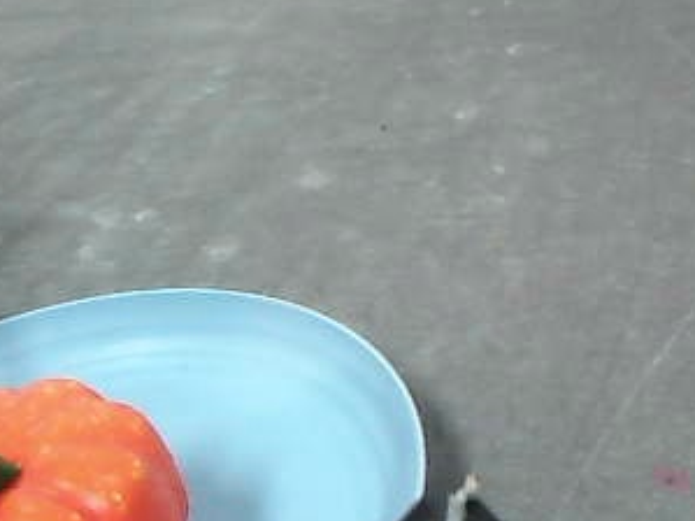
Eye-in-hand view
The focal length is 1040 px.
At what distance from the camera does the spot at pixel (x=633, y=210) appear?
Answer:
40.7 cm
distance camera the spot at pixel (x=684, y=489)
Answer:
27.9 cm
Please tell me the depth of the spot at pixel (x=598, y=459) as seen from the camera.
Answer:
29.5 cm
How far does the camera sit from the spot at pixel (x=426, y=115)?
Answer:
51.5 cm
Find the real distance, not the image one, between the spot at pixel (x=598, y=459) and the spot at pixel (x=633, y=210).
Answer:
14.2 cm
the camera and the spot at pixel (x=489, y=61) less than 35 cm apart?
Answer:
no
